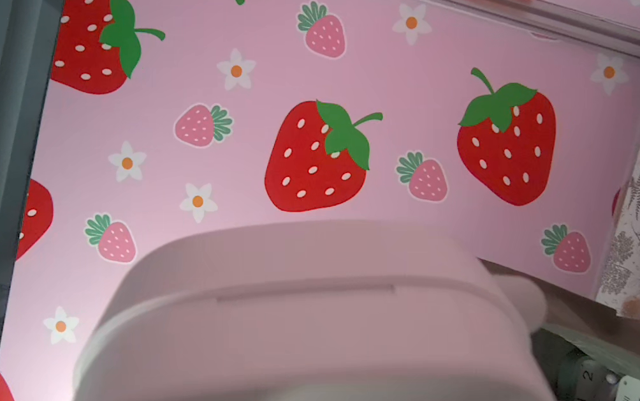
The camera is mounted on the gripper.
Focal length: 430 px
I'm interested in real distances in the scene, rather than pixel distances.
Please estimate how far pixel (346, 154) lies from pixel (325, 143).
3.9 cm
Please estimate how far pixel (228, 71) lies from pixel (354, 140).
23.5 cm
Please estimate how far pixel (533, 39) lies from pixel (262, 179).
50.0 cm
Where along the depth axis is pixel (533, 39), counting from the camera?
73.8 cm
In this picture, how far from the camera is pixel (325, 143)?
73.2 cm
